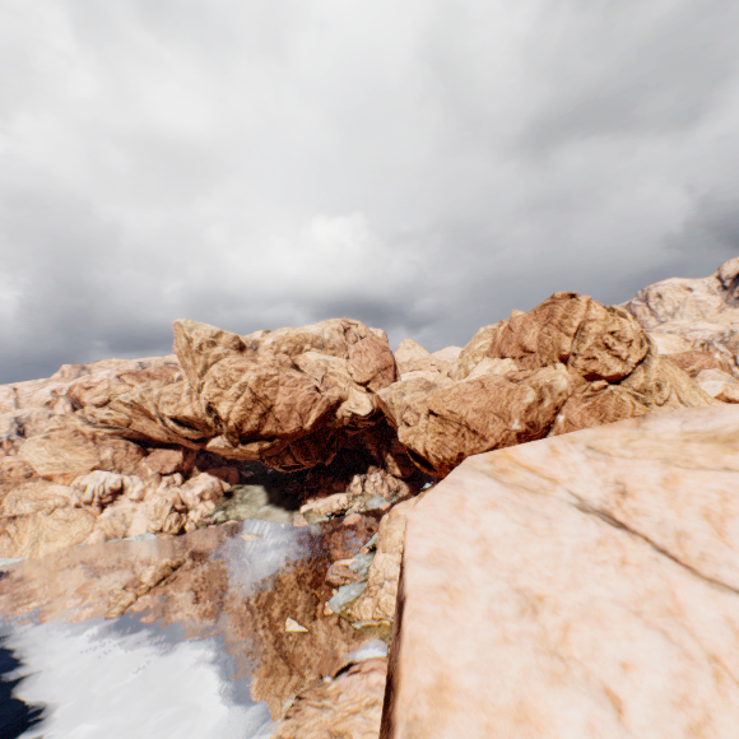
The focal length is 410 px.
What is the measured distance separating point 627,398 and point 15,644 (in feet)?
288

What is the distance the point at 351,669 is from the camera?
792 inches

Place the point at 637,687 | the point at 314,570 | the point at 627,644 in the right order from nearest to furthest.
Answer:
the point at 637,687 < the point at 627,644 < the point at 314,570

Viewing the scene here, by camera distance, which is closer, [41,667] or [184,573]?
[41,667]

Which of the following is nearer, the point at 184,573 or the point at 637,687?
the point at 637,687

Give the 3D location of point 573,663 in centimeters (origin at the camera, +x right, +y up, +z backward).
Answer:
(209, -301, -414)

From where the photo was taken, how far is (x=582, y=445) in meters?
7.30

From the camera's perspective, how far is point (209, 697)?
131 ft

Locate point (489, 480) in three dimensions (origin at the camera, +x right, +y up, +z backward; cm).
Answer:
(192, -179, -649)

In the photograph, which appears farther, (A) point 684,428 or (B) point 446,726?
(A) point 684,428

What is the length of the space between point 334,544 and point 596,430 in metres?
72.9

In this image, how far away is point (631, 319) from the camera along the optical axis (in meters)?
60.7

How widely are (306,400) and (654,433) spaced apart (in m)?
70.0

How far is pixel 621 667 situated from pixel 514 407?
181ft

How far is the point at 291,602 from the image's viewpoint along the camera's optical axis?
55539mm

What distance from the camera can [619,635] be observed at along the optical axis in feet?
14.5

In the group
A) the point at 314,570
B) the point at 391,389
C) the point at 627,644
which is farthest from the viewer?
the point at 391,389

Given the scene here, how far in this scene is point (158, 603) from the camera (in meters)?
59.2

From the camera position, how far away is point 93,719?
3875 centimetres

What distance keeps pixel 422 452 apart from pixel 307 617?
2645 cm

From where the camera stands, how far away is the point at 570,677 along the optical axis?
13.3 feet

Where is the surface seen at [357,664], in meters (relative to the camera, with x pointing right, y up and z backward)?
(-0.60, -14.93, -20.43)

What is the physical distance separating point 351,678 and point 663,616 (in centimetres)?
1936
